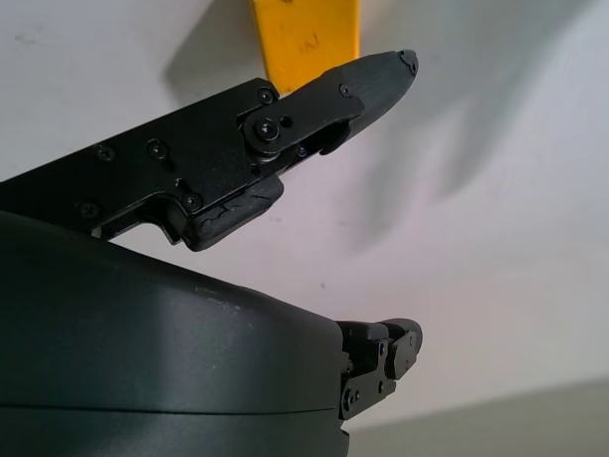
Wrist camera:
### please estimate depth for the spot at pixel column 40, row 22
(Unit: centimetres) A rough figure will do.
20

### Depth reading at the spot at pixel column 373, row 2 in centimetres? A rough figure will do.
21

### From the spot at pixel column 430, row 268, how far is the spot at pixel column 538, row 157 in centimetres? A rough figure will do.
17

